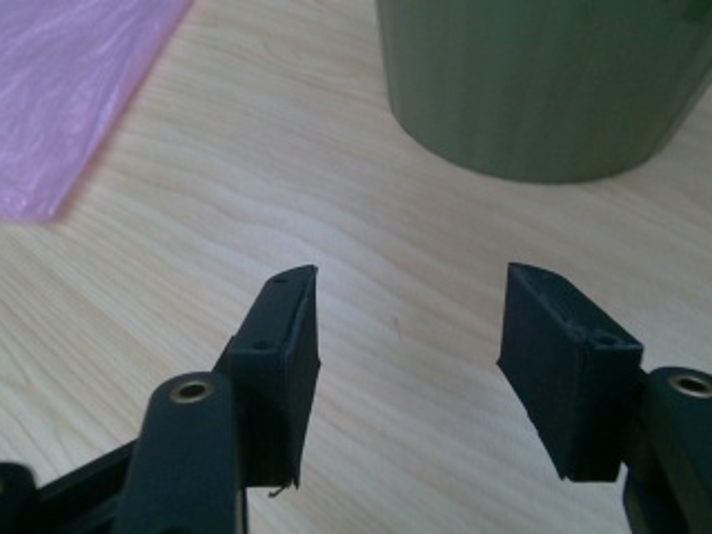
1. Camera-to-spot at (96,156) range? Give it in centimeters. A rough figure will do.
27 cm
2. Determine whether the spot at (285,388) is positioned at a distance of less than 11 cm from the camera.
Yes
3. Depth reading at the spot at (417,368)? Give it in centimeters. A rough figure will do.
18 cm
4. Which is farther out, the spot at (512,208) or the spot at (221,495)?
The spot at (512,208)
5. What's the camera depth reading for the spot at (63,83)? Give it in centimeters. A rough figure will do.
31 cm
